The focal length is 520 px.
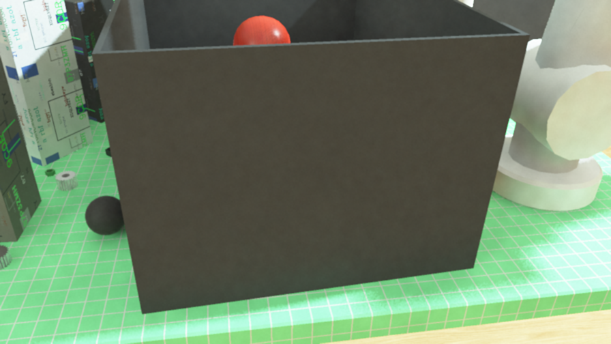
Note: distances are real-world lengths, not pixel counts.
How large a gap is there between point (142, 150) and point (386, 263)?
0.762ft

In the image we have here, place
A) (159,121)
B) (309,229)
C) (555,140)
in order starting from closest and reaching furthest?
1. (159,121)
2. (309,229)
3. (555,140)

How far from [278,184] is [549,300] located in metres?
0.270

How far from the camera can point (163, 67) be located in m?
0.329

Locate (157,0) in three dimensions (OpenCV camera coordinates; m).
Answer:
(-0.194, -0.225, 0.679)

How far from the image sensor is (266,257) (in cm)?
42.6

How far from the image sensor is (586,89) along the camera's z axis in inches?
19.81

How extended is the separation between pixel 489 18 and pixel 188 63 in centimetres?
24.4

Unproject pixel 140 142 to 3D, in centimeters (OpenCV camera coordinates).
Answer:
(-11.2, -2.0, 35.1)

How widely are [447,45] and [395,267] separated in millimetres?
201

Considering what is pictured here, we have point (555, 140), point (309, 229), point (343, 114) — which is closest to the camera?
point (343, 114)

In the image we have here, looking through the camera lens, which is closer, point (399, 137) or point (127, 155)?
point (127, 155)

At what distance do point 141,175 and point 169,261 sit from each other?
8.0 cm

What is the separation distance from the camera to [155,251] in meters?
0.399

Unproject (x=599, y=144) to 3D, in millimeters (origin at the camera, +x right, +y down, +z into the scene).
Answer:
(308, -29, 542)

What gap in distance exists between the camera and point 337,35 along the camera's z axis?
0.756 metres

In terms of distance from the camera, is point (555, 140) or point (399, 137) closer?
point (399, 137)

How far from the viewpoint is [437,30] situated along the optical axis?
19.83 inches

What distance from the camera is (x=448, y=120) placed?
0.396m

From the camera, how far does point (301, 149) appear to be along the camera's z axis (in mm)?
381

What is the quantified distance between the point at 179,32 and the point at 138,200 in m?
0.397

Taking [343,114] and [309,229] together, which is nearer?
[343,114]

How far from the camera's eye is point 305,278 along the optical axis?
44.6 cm
